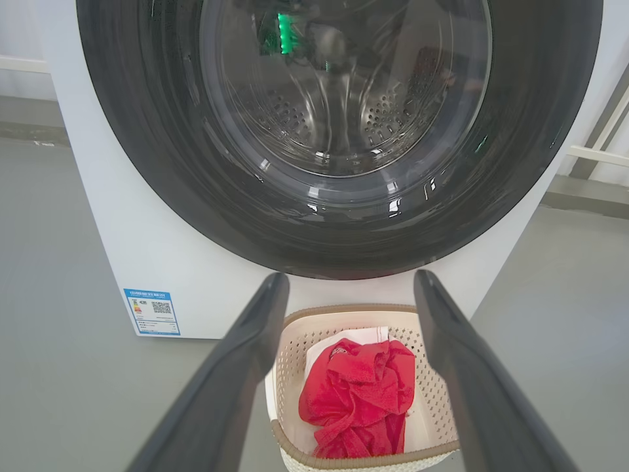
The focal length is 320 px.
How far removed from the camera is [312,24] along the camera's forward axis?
1.121ft

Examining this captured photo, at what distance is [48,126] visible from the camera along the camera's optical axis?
3.243 ft

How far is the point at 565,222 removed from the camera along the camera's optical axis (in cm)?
119.1

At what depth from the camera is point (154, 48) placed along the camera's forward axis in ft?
1.006

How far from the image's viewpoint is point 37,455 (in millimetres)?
393

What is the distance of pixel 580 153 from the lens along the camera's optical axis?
1.179m

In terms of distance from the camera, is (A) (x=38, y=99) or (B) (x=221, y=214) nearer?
(B) (x=221, y=214)

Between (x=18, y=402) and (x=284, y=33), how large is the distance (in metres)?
0.578

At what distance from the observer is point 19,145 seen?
0.951m

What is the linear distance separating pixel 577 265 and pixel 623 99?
0.689 metres

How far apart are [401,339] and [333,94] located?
38.1 cm

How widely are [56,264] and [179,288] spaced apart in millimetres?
326

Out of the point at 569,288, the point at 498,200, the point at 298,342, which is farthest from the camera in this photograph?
the point at 569,288

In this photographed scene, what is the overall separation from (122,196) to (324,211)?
239mm

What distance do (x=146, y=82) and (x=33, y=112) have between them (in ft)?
3.440

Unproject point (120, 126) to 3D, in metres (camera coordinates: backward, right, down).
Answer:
(-0.324, -0.184, -0.104)

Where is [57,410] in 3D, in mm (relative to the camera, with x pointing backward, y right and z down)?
(-438, -344, 234)

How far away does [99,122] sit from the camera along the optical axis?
345mm

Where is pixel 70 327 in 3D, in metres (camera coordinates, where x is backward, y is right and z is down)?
(-0.536, -0.392, 0.148)

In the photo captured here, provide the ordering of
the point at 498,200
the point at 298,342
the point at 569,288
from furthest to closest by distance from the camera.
the point at 569,288, the point at 298,342, the point at 498,200

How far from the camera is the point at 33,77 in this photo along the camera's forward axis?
106.5 cm

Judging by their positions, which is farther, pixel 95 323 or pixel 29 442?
pixel 95 323

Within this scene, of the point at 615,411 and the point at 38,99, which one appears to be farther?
the point at 38,99
